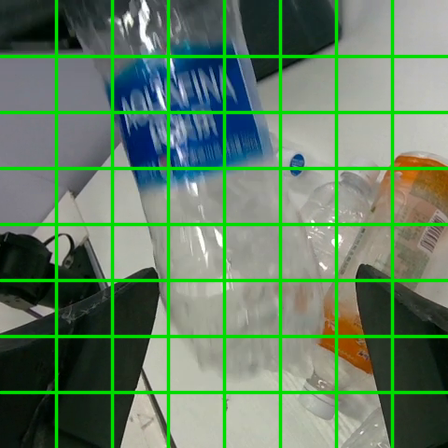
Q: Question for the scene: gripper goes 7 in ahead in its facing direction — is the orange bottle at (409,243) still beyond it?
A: No.
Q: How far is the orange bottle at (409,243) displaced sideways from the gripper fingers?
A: 4.3 in right.
